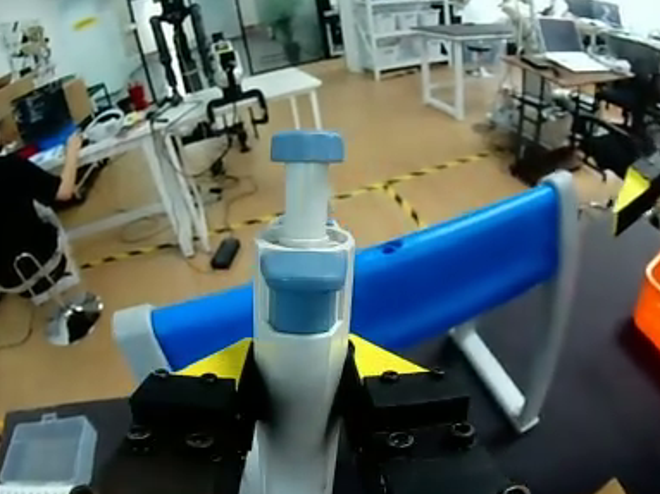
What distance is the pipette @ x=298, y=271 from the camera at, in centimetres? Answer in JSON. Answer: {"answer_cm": 9.0}
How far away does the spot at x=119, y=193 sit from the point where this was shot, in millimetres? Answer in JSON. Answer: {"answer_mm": 2564}
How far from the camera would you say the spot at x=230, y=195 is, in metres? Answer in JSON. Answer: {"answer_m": 2.336}
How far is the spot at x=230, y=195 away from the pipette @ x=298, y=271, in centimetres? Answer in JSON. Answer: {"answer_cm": 236.3}
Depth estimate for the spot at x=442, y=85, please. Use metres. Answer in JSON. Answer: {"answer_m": 3.638}
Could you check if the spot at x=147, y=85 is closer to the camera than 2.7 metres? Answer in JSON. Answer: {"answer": false}
